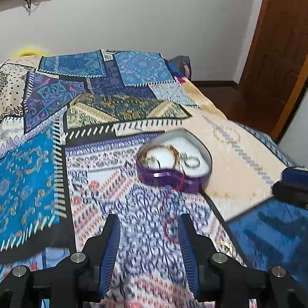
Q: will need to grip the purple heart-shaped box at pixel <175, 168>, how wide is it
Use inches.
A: approx. 3.9 inches
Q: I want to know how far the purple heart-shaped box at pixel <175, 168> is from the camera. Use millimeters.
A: approx. 244 millimeters
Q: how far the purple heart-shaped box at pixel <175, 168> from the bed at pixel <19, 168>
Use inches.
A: approx. 9.6 inches
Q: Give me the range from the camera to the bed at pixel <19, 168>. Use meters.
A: approx. 0.275 meters
